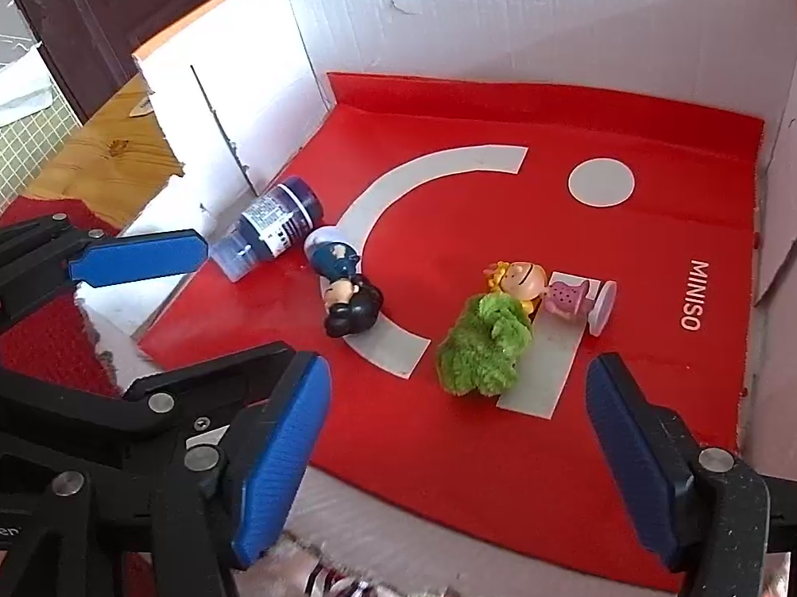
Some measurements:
1. Looking at this photo, what's the depth of the cardboard box near (434, 34)? Reply in plain English.
Around 0.246 m.
2. What distance is the green fuzzy toy near (491, 336) from the camera at? Reply in plain English.
Around 0.155 m.
3. check: width of the green fuzzy toy near (491, 336) < 0.061 m? Yes or no?
yes
4. The green fuzzy toy near (491, 336) — real length? Reply in plain English.
It's 0.036 m long.
